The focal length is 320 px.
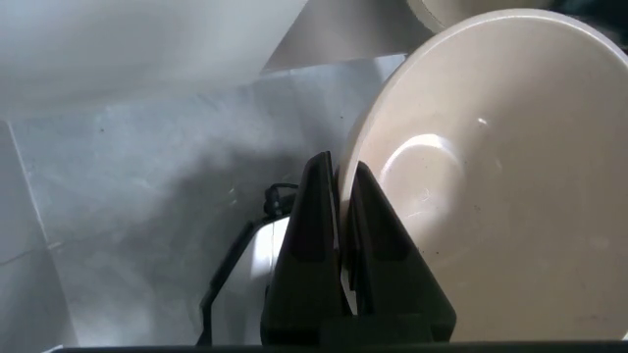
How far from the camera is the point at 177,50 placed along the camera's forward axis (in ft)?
1.201

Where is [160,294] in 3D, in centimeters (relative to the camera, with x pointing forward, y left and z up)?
(69.5, 33.5, -25.0)

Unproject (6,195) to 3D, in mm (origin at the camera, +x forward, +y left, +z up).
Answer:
(516, 502, -25)

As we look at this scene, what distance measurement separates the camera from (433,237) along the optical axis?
162mm

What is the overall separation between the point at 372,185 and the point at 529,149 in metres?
0.102

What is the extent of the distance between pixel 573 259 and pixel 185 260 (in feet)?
2.304

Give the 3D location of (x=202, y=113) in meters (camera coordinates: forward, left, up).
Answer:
(0.685, 0.238, 0.144)

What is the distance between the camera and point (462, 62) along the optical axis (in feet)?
0.414

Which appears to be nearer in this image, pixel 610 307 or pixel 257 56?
pixel 610 307

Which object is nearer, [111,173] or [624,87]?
[624,87]

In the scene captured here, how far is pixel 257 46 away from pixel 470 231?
14.60 inches

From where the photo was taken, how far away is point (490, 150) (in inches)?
6.22

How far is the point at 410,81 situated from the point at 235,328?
485 millimetres

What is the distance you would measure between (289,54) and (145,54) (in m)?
0.327

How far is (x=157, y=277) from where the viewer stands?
2.256 feet

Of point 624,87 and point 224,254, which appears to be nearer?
point 624,87

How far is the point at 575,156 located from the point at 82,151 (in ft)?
2.405

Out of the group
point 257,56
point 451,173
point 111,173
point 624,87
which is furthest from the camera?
point 111,173

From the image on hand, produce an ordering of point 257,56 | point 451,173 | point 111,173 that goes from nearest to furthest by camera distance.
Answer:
1. point 451,173
2. point 257,56
3. point 111,173

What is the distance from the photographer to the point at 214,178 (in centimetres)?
70.6

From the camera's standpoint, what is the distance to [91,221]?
0.625m

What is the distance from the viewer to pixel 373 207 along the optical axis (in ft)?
0.295

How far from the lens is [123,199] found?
64.3 centimetres
